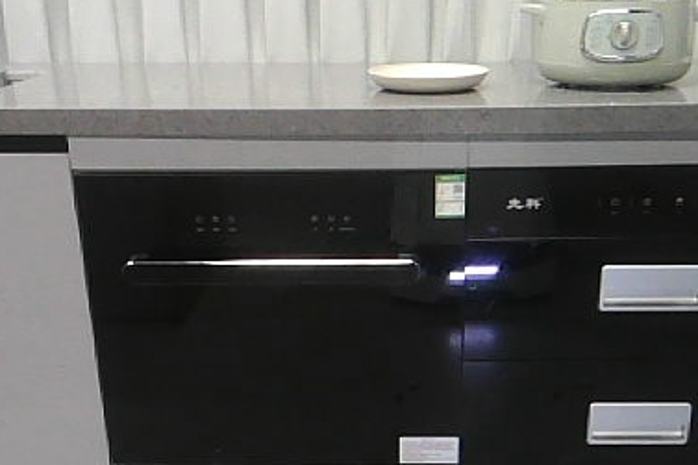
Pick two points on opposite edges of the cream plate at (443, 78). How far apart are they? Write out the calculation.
Actual span ≈ 17.9 cm
Opposite edges: (371, 78), (486, 78)
Span in pixels = 486 - 371 = 115 px
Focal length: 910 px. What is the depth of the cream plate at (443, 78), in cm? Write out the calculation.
Distance = focal length * actual span / span in pixels = 910 * 17.9 / 115 = 141.6 cm
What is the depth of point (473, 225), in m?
1.37
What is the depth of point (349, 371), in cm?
146.8
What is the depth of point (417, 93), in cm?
141.6
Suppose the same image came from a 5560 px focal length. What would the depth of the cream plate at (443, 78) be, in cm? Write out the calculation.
Distance = focal length * actual span / span in pixels = 5560 * 17.9 / 115 = 865.4 cm
